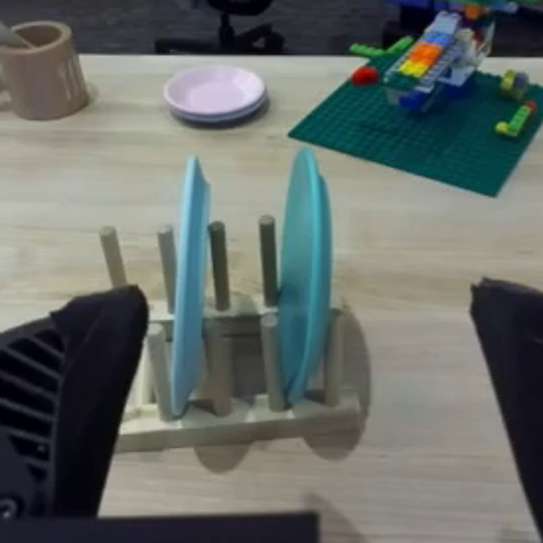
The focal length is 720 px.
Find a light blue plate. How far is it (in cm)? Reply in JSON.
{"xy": [188, 285], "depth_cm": 27.5}
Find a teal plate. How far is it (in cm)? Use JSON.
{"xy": [301, 275], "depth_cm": 29.9}
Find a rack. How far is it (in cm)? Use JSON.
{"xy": [239, 401], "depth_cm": 33.7}
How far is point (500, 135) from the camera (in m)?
0.529
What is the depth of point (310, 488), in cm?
31.7
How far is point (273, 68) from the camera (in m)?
0.624
